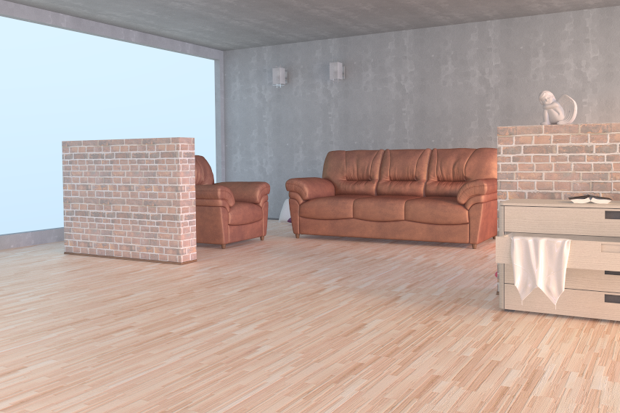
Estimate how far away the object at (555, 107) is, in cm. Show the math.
Endpoints: (542, 107), (577, 107)
Physical size: about 21.3 cm
Size in the image = 577 - 542 = 35 px
Focal length: about 640 px
Depth = focal length * physical size / size in the image = 640 * 21.3 / 35 = 389.5 cm
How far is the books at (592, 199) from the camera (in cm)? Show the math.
Endpoints: (569, 198), (610, 199)
Physical size: about 22.6 cm
Size in the image = sqrt((610 - 569)^2 + (199 - 198)^2) = 41 px
Depth = focal length * physical size / size in the image = 640 * 22.6 / 41 = 352.8 cm
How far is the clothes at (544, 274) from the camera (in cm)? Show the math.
Endpoints: (554, 238), (554, 305)
Physical size: about 34.6 cm
Size in the image = 305 - 238 = 67 px
Depth = focal length * physical size / size in the image = 640 * 34.6 / 67 = 330.5 cm
